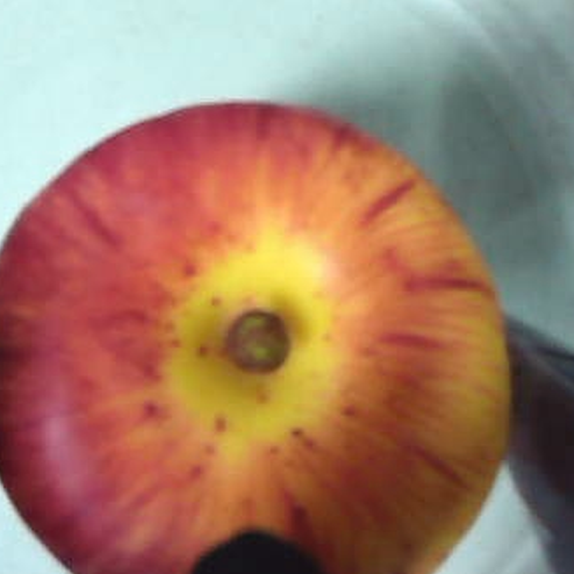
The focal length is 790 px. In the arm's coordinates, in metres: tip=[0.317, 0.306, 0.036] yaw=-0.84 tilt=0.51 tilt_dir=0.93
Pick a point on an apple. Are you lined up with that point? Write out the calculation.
Apple: pixel (241, 332)
Going straight down, the gripper lands at: (241, 329)
Gap right in the picture ≈ 0.005 m
Gap up in the picture ≈ 0.002 m
Picture right, in the arm's axes = (cos(yaw), sin(yaw)) = (cos(-0.84), sin(-0.84)) = (0.667, -0.745)
Picture up, in the arm's axes = (-sin(yaw), cos(yaw)) = (0.745, 0.667)
Move = gap right · picture right + gap up · picture up = 0.005 · (0.667, -0.745) + 0.002 · (0.745, 0.667) = (0.005, -0.002) m
Goal = tip + move = (0.317, 0.306) + (0.005, -0.002) = (0.322, 0.304) m
Distance to move = √(0.005² + (-0.002)²) = 0.005 m
Lined up (within 0.02 m)? 0.005 < 0.02, so yes
